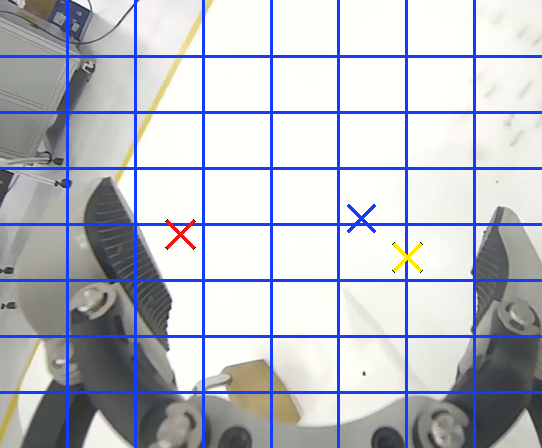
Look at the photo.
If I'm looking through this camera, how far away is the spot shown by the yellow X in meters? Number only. 0.193
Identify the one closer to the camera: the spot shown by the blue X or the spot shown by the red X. spot shown by the blue X
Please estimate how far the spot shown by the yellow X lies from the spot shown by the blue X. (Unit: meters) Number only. 0.037
